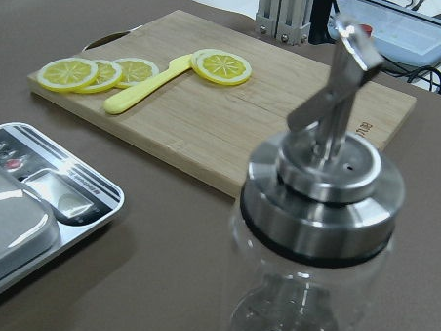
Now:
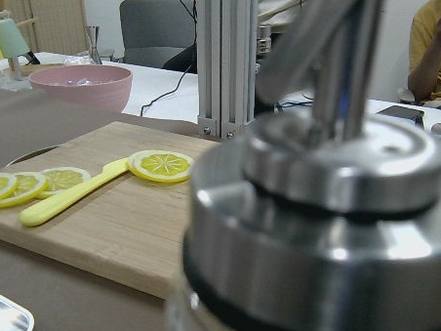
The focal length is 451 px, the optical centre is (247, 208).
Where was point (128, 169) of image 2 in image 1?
[191, 67]
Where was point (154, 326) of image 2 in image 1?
[209, 209]
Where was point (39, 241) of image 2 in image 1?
[119, 128]
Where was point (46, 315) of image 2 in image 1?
[128, 190]
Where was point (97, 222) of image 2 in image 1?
[165, 116]
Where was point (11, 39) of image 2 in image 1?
out of view
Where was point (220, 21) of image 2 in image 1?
out of view
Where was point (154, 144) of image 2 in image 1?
[214, 40]
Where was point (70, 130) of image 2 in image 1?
[135, 13]
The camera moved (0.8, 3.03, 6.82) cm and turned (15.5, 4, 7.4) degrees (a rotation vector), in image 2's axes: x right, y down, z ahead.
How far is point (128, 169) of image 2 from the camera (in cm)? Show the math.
In image 1: (191, 67)
Lens distortion: small
Corrected for the turn = (191, 67) rotated by (-15.5, -4, -7.4) degrees = (152, 202)
Shift in y = 202 - 169 = 33 px
Pixels from centre = 202 - 208 = -6 px
Depth = (focal length * move down - pixels from centre * move ahead) / shift = (451 * 3.03 - (-6) * 6.82) / 33 = (1366.53 - (-40.92)) / 33 = 1407.45 / 33 = 42.6 cm
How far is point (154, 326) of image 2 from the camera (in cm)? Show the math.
In image 1: (209, 209)
Lens distortion: small
Corrected for the turn = (209, 209) rotated by (-15.5, -4, -7.4) degrees = (183, 342)
Shift in x = 183 - 154 = 29 px
Pixels from centre = 183 - 247 = -64 px
Depth = (focal length * move right - pixels from centre * move ahead) / shift = (451 * 0.8 - (-64) * 6.82) / 29 = (360.8 - (-436.48)) / 29 = 797.28 / 29 = 27.5 cm
